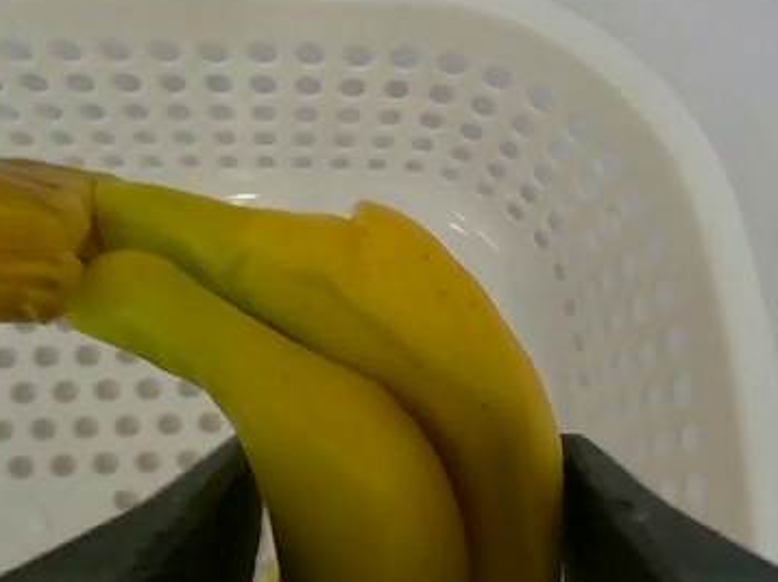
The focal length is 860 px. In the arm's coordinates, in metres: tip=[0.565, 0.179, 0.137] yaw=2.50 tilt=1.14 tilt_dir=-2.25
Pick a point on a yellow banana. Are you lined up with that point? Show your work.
Yellow banana: at (365, 443)
Spot straight below the gripper: (407, 456)
Gap right in the picture ≈ -0.008 m
Gap up in the picture ≈ -0.004 m
Picture right, in the arm's axes = (cos(yaw), sin(yaw)) = (cos(2.50), sin(2.50)) = (-0.801, 0.598)
Picture up, in the arm's axes = (-sin(yaw), cos(yaw)) = (-0.598, -0.801)
Move = gap right × picture right + gap up × picture up = -0.008 × (-0.801, 0.598) + (-0.004) × (-0.598, -0.801) = (0.009, -0.002) m
New position = tip + move = (0.565, 0.179) + (0.009, -0.002) = (0.574, 0.177) m
Length of the move = √(0.009² + (-0.002)²) = 0.009 m
Lined up (within 0.02 m)? 0.009 < 0.02, so yes
